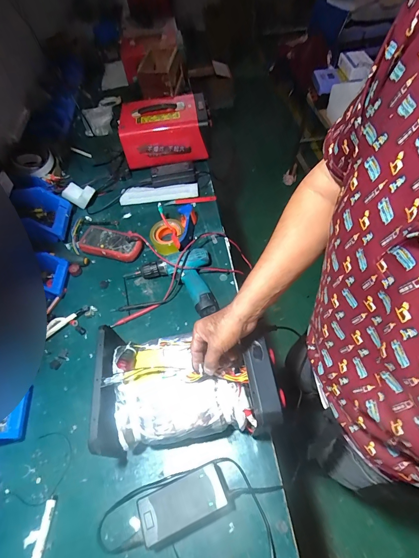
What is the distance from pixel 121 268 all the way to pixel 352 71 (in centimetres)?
148.0

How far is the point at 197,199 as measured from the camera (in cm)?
101.4

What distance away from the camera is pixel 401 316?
0.748 ft

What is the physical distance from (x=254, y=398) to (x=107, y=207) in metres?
0.782

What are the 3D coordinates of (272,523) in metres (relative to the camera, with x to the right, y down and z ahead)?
(0.108, 0.420, 0.522)

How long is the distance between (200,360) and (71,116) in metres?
1.225

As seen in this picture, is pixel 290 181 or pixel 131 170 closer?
pixel 131 170

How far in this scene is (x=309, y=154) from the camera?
7.493ft

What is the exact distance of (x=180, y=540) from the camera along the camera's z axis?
0.515m

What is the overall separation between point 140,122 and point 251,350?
90.9cm

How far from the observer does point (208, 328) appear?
50.2cm

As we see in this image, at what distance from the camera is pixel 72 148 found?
1.199 m

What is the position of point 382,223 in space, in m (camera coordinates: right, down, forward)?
(0.135, -0.044, 0.238)

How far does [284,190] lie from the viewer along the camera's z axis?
7.914 ft

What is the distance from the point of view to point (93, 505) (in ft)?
1.819

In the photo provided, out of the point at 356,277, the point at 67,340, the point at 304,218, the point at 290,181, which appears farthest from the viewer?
the point at 290,181

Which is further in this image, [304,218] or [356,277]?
[304,218]

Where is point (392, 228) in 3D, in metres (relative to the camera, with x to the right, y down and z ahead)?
(0.138, -0.038, 0.229)

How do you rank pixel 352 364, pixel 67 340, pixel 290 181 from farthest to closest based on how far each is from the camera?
1. pixel 290 181
2. pixel 67 340
3. pixel 352 364

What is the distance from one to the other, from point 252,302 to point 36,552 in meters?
0.559

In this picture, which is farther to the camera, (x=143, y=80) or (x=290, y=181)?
(x=290, y=181)

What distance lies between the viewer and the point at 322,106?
154.4 cm

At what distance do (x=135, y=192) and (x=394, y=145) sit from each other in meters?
0.890
